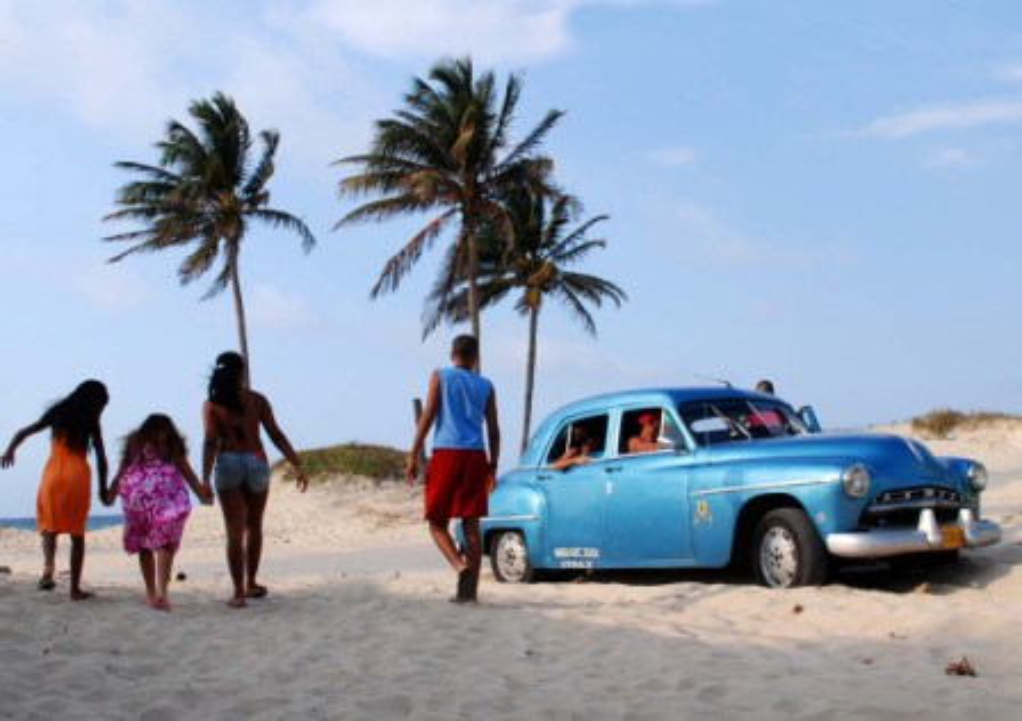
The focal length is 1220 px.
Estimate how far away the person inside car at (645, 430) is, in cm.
1018.8
